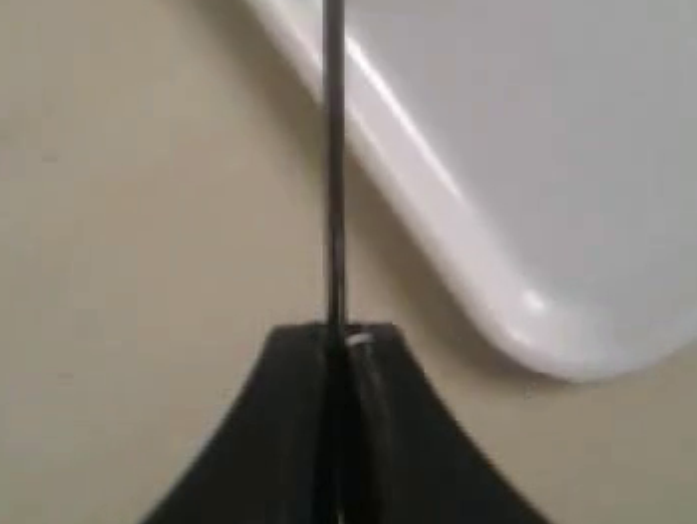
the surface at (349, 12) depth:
24.0 cm
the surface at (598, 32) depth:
23.5 cm
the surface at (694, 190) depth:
24.6 cm
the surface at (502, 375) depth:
27.0 cm
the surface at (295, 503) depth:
8.1 cm
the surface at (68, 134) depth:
26.1 cm
